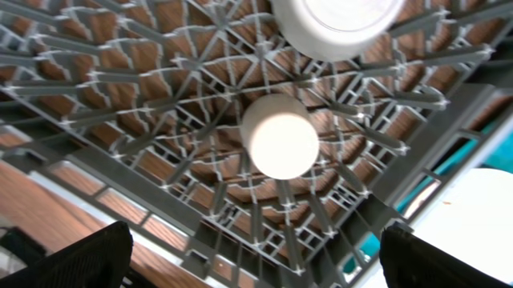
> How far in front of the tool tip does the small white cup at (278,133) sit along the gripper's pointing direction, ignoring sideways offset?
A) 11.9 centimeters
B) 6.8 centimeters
A
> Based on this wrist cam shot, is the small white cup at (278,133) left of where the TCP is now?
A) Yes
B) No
B
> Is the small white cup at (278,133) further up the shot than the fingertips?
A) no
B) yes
B
